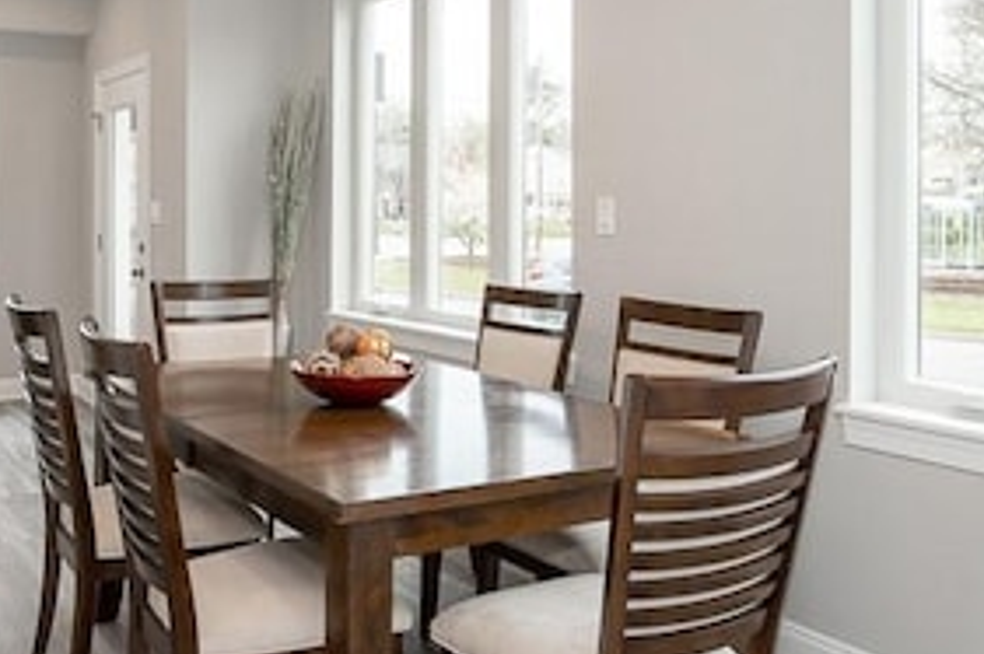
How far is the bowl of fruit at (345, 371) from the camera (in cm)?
258.4
